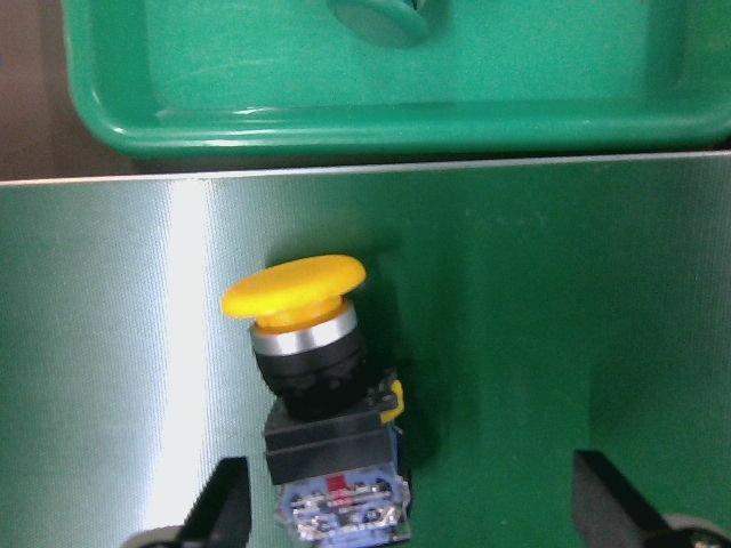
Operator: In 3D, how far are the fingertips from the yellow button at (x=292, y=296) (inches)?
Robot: It's 2.7 inches.
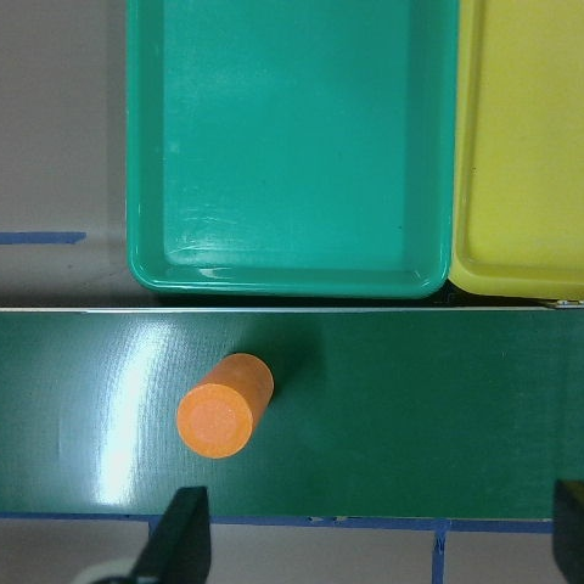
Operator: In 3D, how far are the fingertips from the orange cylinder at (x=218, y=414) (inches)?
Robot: It's 6.3 inches.
